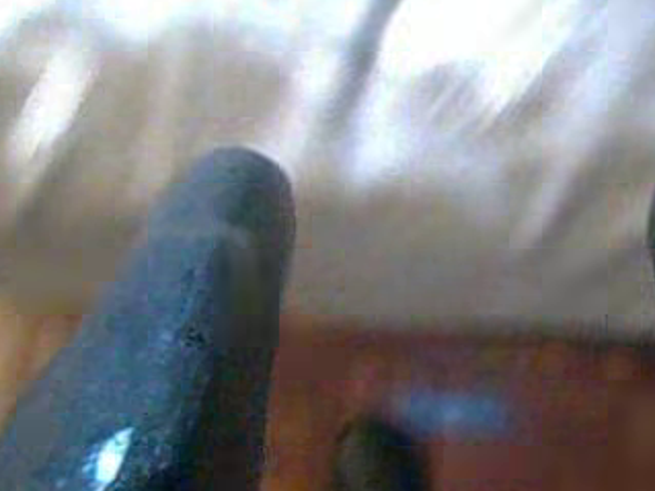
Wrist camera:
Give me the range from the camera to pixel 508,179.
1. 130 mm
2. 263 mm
2. 263 mm

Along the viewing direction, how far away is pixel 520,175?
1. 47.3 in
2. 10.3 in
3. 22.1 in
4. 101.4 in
2. 10.3 in

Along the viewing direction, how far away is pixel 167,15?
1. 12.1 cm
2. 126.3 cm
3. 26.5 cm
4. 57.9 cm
3. 26.5 cm

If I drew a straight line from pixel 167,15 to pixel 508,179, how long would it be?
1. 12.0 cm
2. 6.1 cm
1. 12.0 cm

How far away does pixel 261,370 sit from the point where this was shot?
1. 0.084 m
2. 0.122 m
1. 0.084 m

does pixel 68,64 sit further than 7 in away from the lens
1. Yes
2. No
1. Yes

